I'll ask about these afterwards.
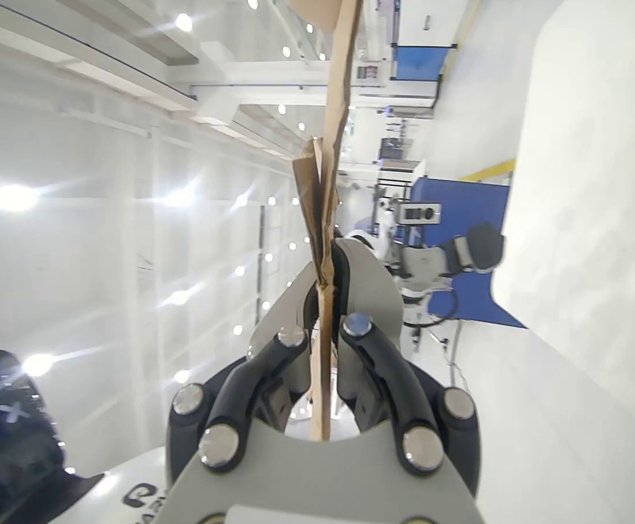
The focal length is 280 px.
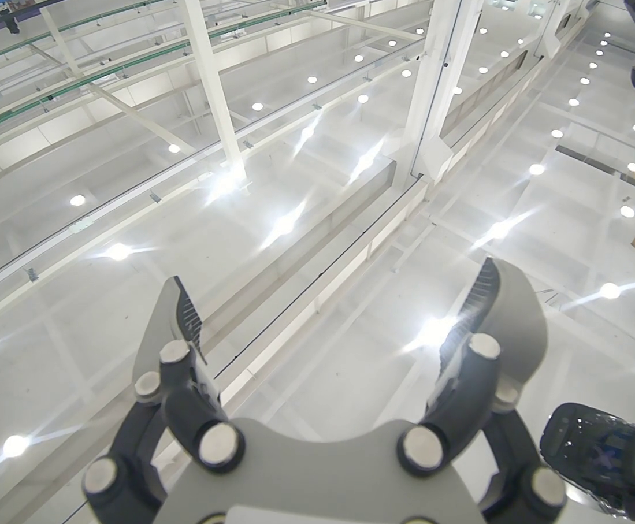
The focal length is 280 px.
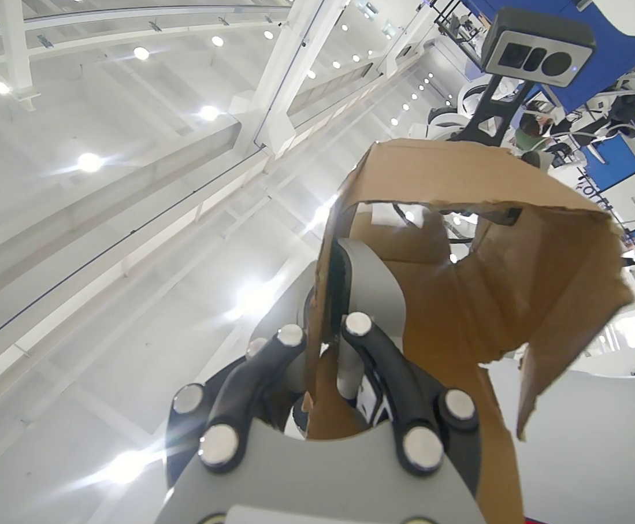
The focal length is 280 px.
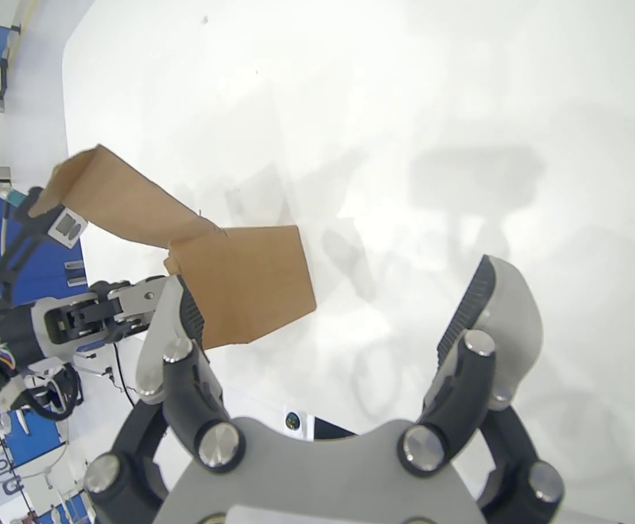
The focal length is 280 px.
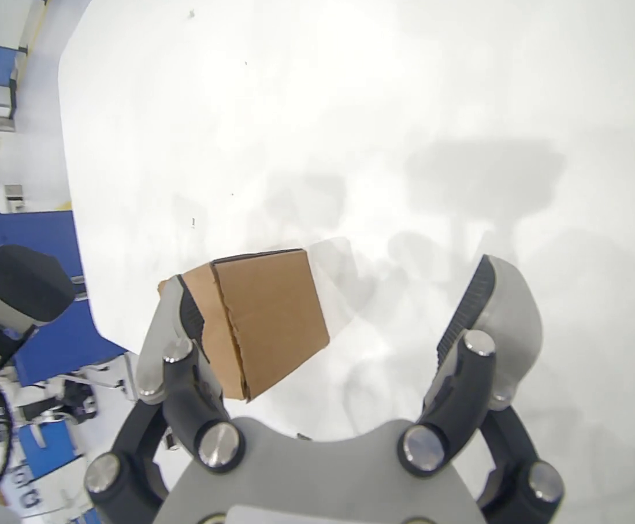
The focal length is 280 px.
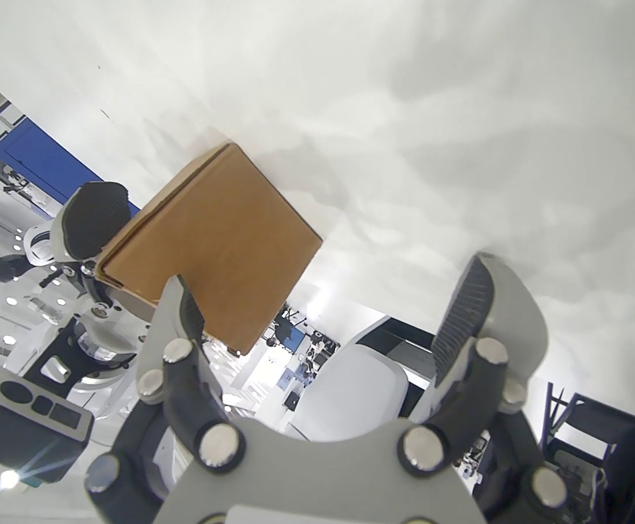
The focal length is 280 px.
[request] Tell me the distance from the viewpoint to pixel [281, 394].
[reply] Its depth is about 5.5 m.
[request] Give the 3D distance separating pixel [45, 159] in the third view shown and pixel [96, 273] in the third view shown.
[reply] Roughly 1.6 m in a straight line.
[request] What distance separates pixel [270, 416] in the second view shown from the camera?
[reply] 4.0 m from the camera.
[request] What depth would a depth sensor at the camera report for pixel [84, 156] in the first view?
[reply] I'd estimate 3.3 m.
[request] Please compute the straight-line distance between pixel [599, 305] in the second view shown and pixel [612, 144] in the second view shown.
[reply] The distance is about 3.4 m.
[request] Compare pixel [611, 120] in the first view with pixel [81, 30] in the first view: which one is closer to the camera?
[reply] Pixel [611, 120] in the first view, by the look of it.
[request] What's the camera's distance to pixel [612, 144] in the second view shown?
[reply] Depth: 4.8 m.
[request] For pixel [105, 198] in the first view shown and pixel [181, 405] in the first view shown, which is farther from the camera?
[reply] Pixel [105, 198] in the first view shown, I'd say.
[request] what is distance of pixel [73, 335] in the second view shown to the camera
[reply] 3.7 m.
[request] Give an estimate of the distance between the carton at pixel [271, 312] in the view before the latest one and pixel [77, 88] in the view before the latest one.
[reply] roughly 0.6 m
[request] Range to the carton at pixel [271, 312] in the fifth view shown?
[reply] Approximately 0.2 m.
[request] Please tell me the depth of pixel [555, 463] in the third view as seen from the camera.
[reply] Roughly 0.3 m.
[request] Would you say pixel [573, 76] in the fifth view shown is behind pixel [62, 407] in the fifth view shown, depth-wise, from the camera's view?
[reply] No.
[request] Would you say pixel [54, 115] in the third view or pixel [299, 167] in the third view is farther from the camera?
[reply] I'd go with pixel [299, 167] in the third view.
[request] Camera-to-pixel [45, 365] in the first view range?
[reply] About 3.1 m.
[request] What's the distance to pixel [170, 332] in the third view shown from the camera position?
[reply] The camera is 3.7 m from pixel [170, 332] in the third view shown.
